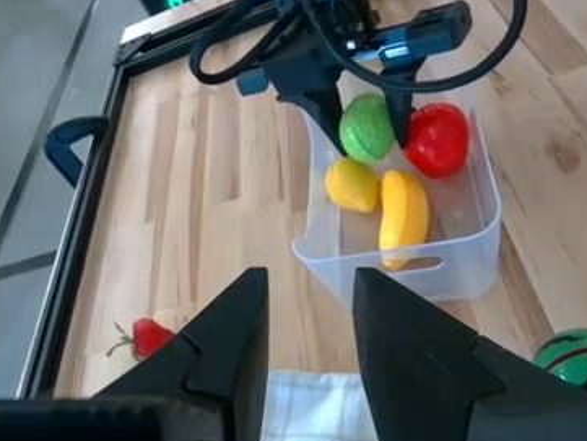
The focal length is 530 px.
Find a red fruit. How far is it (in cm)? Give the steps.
Location: (436, 139)
Edges: (435, 178), (440, 103)
Size in pixels = √((440 − 435)² + (178 − 103)²) = 75 px
Actual size ≈ 6.2 cm
Distance from the camera = focal length × actual size / size in pixels = 530 × 6.2 / 75 = 43.8 cm
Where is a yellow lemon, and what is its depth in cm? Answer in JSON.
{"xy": [353, 184], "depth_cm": 44.9}
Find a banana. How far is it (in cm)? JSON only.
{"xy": [402, 215], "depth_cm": 41.8}
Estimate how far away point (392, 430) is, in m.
0.08
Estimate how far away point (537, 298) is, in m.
0.36
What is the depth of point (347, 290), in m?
0.39
